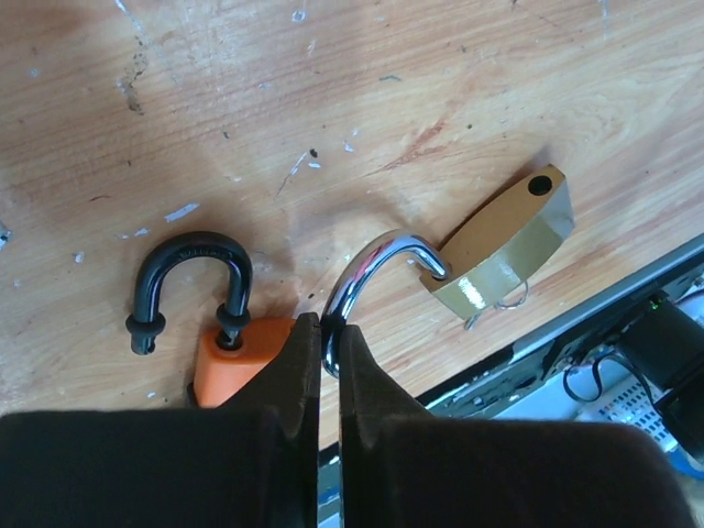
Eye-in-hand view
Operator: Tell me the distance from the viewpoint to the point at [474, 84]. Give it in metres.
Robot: It's about 0.143m away.
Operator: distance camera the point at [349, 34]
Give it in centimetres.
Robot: Approximately 11.0cm.
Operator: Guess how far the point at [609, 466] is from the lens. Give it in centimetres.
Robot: 3.3cm.
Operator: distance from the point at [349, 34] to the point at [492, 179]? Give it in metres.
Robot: The distance is about 0.093m.
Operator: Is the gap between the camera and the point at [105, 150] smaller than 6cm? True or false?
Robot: False.
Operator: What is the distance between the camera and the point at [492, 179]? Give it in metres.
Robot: It's roughly 0.183m from the lens.
